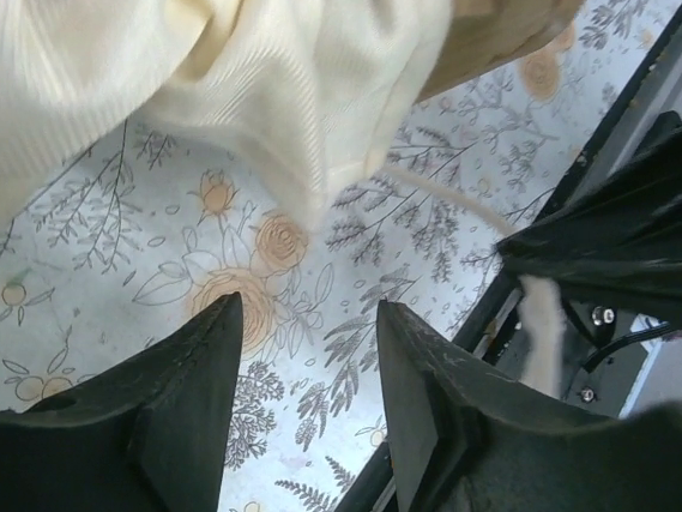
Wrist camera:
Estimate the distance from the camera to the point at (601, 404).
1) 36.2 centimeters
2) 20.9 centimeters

1)

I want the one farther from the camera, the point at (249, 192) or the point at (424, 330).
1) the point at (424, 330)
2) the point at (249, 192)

2)

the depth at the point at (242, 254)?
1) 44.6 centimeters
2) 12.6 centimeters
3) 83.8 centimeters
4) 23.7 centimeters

4)

